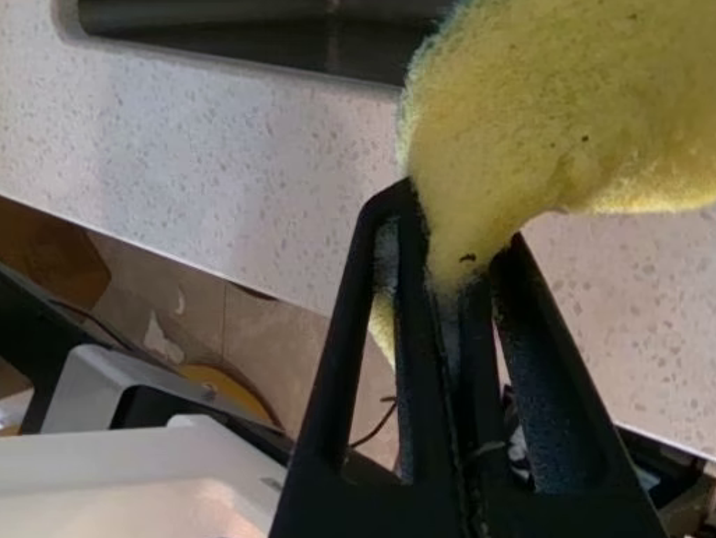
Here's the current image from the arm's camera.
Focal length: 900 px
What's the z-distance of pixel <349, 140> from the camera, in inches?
14.6 in.
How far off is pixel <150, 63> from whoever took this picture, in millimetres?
438 mm.
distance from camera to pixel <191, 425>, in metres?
0.481 m.
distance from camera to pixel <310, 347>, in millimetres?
1595 mm.
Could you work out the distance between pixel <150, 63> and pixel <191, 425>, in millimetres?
189 mm.
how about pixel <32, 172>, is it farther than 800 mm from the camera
No.
